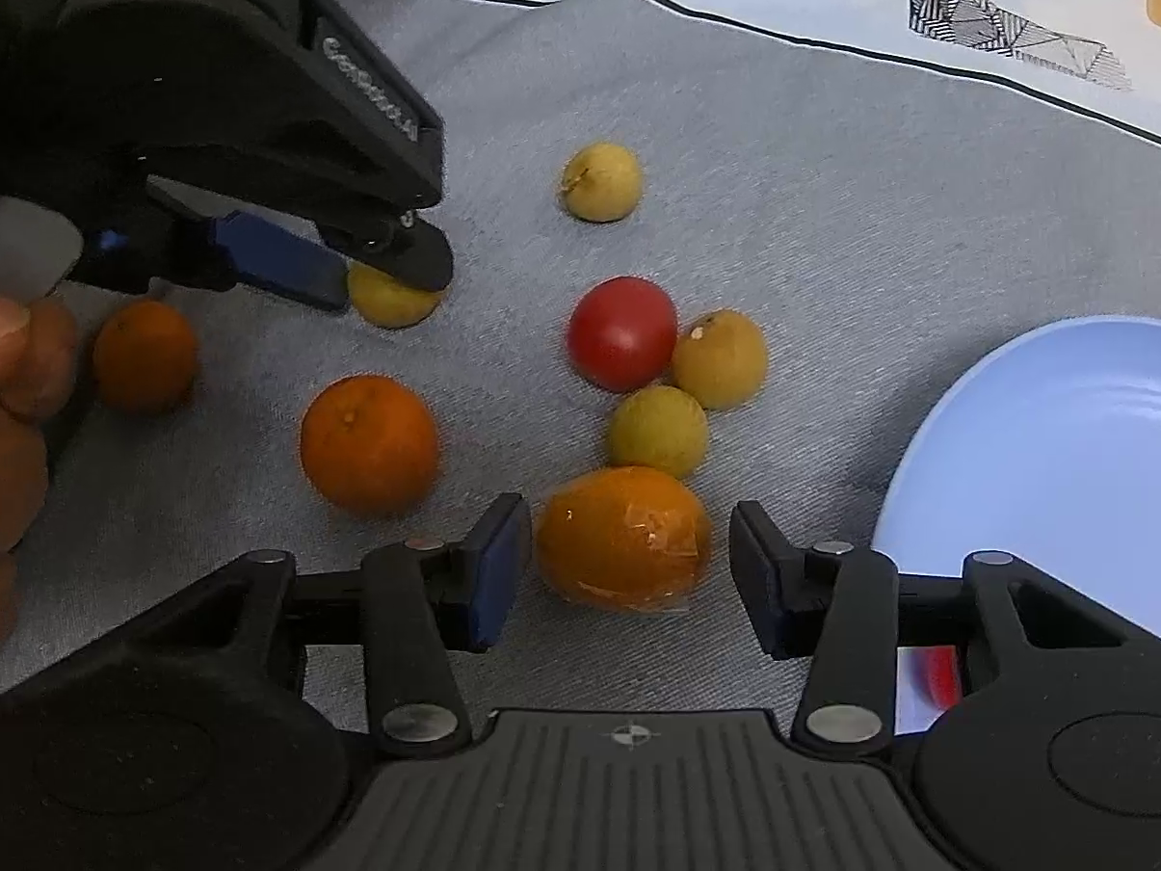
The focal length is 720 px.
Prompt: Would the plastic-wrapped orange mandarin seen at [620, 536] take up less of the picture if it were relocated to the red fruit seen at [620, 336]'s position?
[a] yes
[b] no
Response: [a]

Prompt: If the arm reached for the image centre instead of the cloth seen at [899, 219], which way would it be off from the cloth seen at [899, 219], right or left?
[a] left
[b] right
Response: [a]

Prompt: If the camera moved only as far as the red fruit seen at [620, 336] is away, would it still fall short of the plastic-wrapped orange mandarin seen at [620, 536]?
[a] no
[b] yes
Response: [a]

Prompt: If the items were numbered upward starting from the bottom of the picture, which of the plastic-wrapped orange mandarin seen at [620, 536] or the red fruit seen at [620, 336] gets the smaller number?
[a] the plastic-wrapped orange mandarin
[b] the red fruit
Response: [a]

